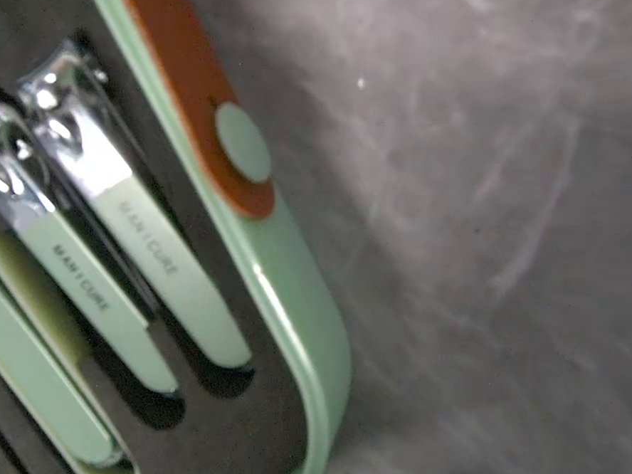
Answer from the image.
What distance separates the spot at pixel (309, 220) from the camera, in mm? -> Looks like 83 mm.
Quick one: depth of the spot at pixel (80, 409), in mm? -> Estimated at 90 mm.
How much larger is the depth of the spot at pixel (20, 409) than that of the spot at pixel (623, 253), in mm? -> Just about 22 mm.
